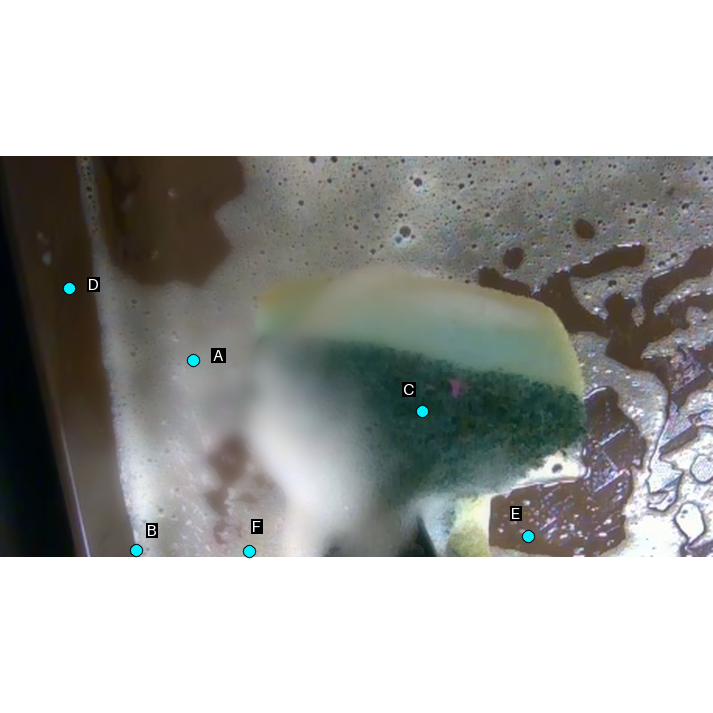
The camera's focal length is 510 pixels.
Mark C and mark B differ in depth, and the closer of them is mark C.
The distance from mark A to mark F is 6.4 cm.
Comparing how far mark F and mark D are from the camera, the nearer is mark D.
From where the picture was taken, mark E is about 15.0 cm away.
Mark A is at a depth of 14.3 cm.
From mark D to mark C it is 10.7 cm.
